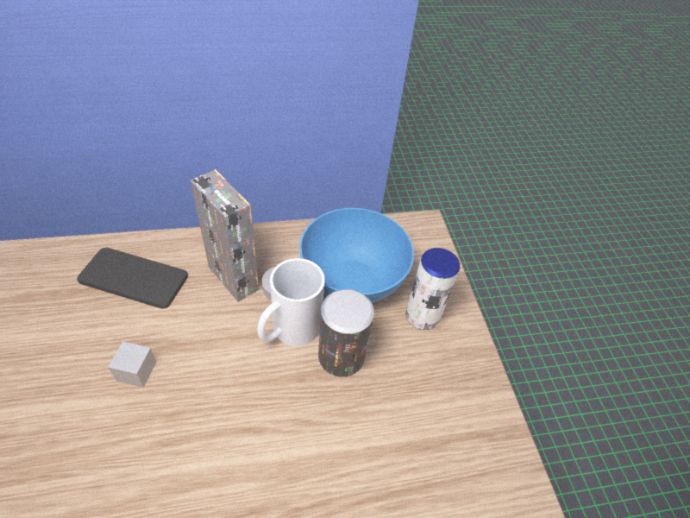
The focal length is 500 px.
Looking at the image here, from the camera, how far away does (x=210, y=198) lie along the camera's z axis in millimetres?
642

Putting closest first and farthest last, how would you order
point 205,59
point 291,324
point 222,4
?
point 291,324 < point 222,4 < point 205,59

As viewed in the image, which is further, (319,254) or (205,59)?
(205,59)

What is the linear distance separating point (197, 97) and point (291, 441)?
2.451 ft

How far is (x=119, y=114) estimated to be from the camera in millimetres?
1054

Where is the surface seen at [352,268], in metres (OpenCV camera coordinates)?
(0.012, 0.016, 0.817)

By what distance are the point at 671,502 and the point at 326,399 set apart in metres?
1.14

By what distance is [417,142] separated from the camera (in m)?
2.18

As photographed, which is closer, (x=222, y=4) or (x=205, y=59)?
(x=222, y=4)

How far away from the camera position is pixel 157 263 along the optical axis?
0.79 m

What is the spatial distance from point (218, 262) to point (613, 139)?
7.148 feet

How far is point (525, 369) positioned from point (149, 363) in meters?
1.17

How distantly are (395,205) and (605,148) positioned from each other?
1.07 meters

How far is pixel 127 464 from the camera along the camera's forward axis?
60.2cm

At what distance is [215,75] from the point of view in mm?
1024

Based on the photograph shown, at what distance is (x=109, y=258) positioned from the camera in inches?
31.08

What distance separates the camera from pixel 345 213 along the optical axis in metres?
0.81

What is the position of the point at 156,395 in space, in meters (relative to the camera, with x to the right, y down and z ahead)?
(-0.247, 0.179, 0.660)

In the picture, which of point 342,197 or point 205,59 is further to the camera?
point 342,197

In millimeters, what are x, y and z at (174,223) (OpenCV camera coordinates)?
(-446, -94, 1316)

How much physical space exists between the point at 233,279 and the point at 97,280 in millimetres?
217

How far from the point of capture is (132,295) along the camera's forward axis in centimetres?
74.8

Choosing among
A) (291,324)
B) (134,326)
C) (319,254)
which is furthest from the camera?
(319,254)
